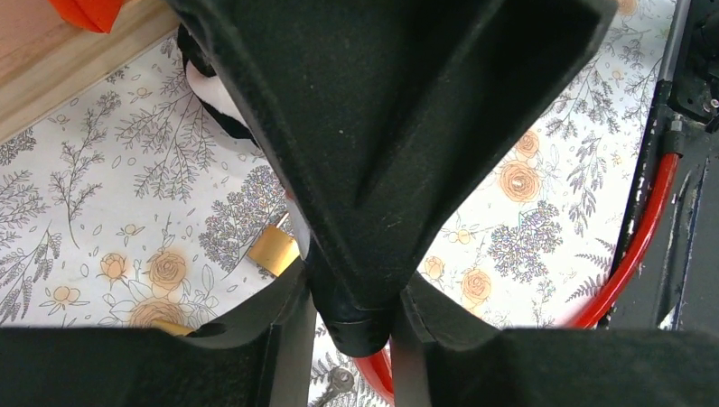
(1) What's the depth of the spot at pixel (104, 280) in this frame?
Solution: 28.9 centimetres
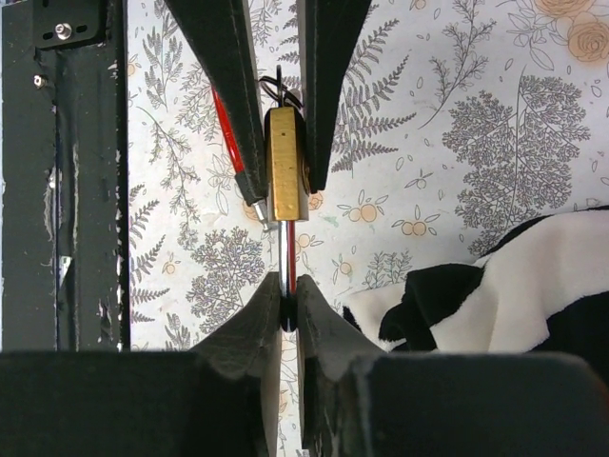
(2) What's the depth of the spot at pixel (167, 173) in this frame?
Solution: 33.2 centimetres
